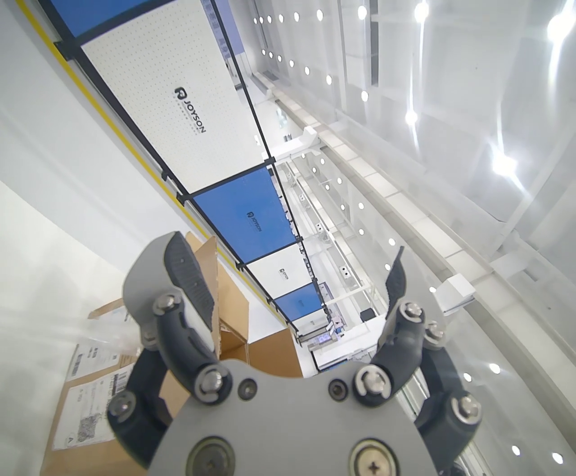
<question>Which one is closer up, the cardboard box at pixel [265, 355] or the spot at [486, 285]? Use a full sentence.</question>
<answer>Between the cardboard box at pixel [265, 355] and the spot at [486, 285], the one closer to the camera is the cardboard box at pixel [265, 355].</answer>
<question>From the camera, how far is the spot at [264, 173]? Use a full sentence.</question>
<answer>The camera depth at the spot at [264, 173] is 8.4 feet.</answer>
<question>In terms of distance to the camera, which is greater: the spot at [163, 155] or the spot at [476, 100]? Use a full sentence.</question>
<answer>Of the spot at [163, 155] and the spot at [476, 100], the camera is farther from the spot at [476, 100].</answer>
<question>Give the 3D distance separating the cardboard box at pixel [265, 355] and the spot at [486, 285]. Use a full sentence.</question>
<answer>A string stretched from the cardboard box at pixel [265, 355] to the spot at [486, 285] would measure 29.4 feet.</answer>
